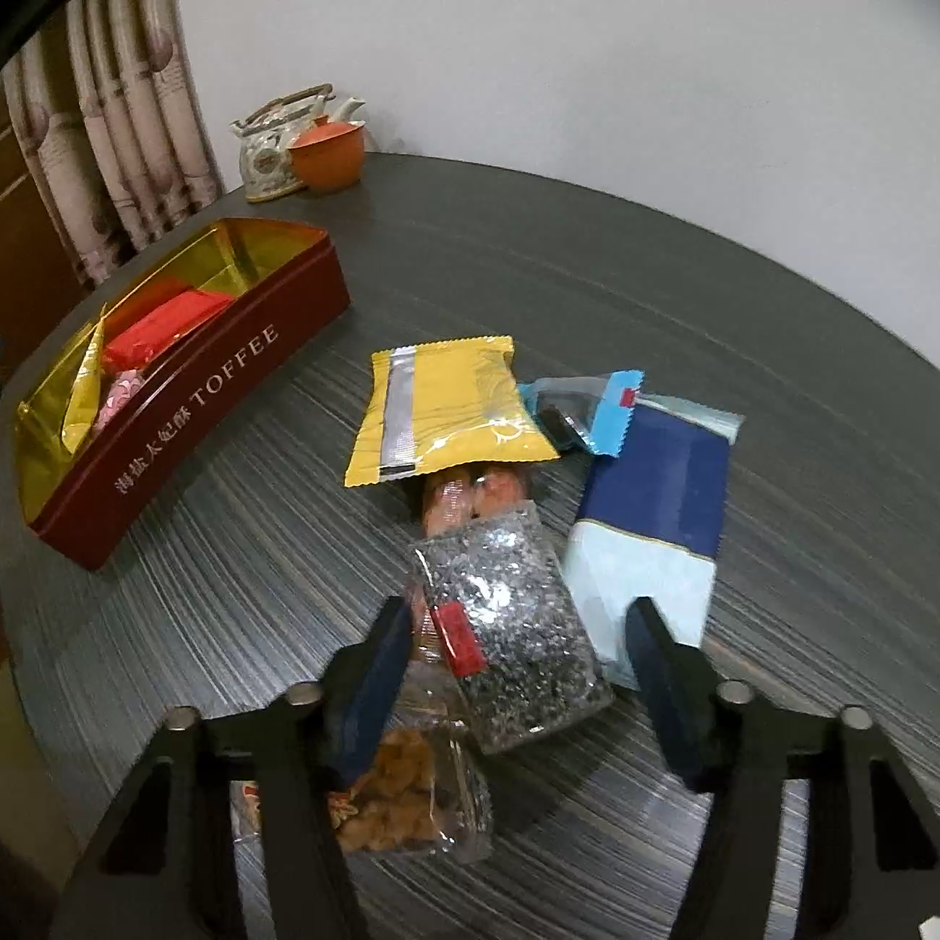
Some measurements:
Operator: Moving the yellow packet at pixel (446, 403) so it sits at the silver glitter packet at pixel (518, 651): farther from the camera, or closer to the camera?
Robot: Closer
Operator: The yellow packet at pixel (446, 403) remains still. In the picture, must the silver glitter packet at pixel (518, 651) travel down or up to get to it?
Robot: Up
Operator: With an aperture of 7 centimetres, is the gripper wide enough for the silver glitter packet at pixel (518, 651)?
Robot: Yes
